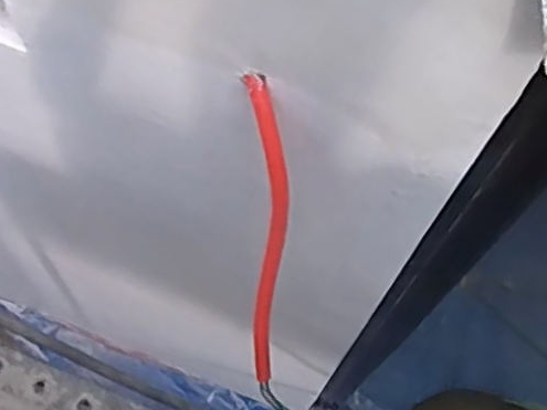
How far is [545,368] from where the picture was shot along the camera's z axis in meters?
2.350

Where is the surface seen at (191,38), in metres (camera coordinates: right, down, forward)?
(-0.083, -0.169, 0.735)

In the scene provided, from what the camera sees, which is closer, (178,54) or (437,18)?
(437,18)

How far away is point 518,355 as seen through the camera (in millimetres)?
2395

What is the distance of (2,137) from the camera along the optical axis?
1284mm

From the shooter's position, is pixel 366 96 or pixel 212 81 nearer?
pixel 366 96

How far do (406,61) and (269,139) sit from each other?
18.1cm

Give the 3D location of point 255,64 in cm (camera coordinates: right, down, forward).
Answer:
(-1.8, -14.0, 72.4)

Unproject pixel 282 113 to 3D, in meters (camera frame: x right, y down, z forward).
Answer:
(0.009, -0.098, 0.774)

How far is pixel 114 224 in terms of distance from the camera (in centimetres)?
177.9

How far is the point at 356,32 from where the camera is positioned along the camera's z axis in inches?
24.16

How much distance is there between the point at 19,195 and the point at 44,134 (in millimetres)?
617

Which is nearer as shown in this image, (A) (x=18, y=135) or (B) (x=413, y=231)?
(B) (x=413, y=231)

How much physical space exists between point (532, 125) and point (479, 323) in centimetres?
189.0

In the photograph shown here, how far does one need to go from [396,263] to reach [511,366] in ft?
5.182

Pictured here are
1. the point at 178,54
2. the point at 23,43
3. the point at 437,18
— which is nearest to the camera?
the point at 437,18

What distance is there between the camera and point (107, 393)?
732 millimetres

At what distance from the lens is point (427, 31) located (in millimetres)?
570

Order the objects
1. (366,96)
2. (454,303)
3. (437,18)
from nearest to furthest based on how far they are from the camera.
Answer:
(437,18)
(366,96)
(454,303)

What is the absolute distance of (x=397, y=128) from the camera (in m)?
0.715

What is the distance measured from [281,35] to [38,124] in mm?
670

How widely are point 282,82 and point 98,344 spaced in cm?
215.9

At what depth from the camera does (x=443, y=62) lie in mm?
595
